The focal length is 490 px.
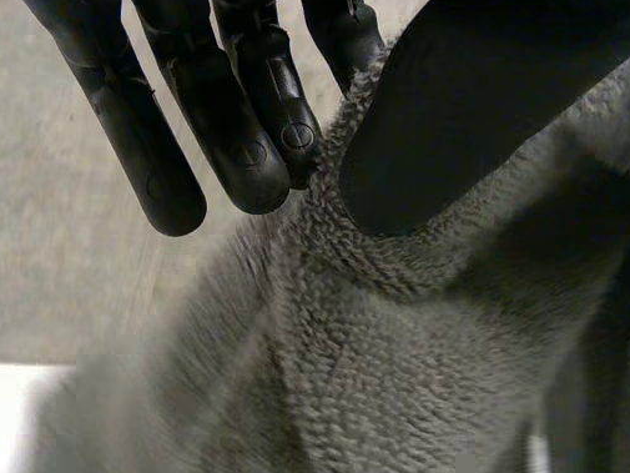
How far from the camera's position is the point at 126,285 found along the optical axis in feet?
2.174

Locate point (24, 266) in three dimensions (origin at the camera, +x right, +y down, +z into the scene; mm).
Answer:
(-360, 37, 605)

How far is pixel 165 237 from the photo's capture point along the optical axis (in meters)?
0.674

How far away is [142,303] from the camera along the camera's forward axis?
678mm

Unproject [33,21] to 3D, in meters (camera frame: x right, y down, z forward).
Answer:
(-0.329, -0.250, 0.558)

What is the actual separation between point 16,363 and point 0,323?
56 millimetres

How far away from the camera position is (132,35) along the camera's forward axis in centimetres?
60.5

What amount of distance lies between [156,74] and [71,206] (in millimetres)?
200

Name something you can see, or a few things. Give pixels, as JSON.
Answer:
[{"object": "grey towel", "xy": [416, 388]}]

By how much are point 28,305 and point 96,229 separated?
0.409 ft

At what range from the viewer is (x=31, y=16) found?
1.826 ft

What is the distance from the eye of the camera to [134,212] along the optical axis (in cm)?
64.9

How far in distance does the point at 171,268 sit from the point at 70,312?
0.138m

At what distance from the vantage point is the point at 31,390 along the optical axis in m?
0.571

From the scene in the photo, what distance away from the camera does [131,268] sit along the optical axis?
66.2 centimetres
